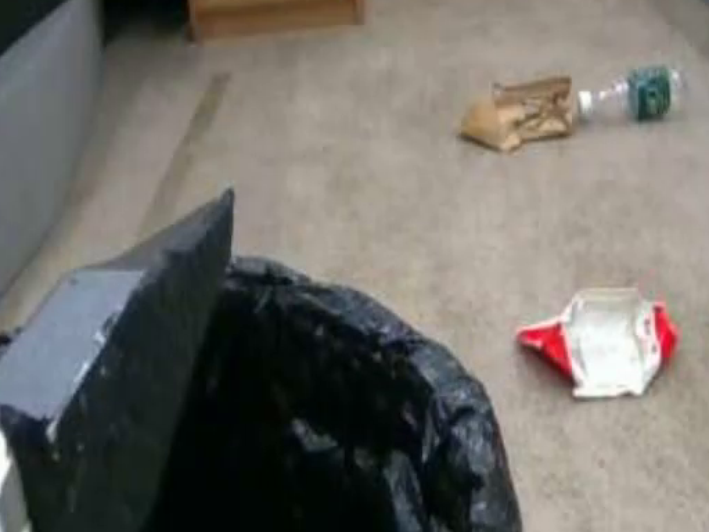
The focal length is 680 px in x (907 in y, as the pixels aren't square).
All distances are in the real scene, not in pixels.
As the crow flies, the spot at (629,387) to the spot at (421,78) is 78.0 centimetres.
Of the spot at (447,9) and the spot at (629,387), the lower depth value goes to the spot at (629,387).
In this image, the depth of the spot at (452,79) is roughly 128.2 centimetres.
The depth at the spot at (705,437) is 58.4 centimetres.
The range from the camera to the spot at (701,265) is 76.6 centimetres.
